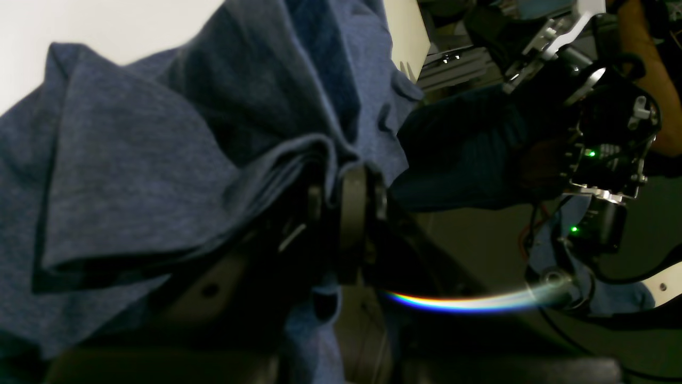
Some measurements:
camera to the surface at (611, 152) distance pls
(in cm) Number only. 31.9
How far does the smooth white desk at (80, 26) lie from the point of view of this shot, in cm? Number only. 12.7
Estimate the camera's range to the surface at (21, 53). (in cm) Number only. 11.0
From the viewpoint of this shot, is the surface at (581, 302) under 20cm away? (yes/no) no
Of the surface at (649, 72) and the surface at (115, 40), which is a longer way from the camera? surface at (649, 72)
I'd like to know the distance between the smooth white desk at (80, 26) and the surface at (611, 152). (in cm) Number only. 45.8
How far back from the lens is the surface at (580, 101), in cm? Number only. 34.3
